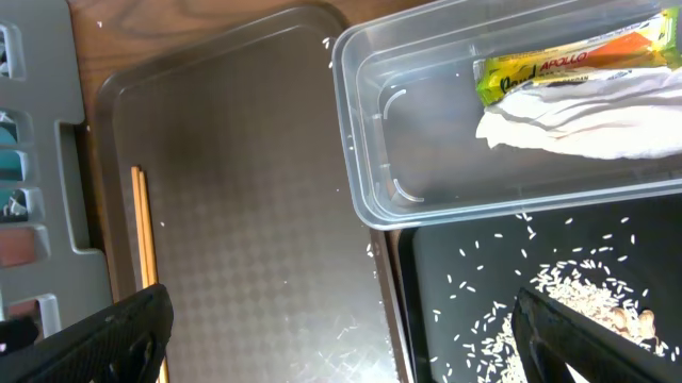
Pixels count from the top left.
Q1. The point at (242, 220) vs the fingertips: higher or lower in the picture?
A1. higher

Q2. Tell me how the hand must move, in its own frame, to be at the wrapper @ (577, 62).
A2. right by 7.0 inches, up by 2.0 inches and forward by 8.0 inches

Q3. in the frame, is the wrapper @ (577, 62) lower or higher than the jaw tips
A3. higher

